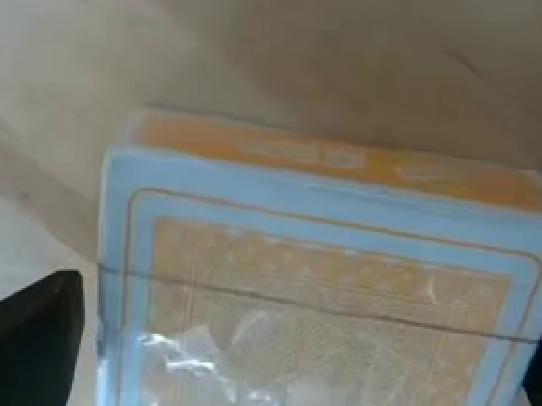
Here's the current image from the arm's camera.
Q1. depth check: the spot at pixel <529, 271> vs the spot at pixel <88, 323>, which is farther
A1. the spot at pixel <88, 323>

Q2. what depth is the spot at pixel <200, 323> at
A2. 9.3 centimeters

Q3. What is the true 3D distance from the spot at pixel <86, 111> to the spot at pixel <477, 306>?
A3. 6.8 centimeters

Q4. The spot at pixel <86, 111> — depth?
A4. 10.3 centimeters

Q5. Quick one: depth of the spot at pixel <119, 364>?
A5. 9.7 centimeters

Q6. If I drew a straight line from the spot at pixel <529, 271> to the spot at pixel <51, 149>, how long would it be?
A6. 7.8 centimeters

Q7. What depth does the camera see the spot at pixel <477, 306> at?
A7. 8.9 centimeters

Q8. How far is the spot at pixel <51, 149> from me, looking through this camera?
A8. 10.6 centimeters

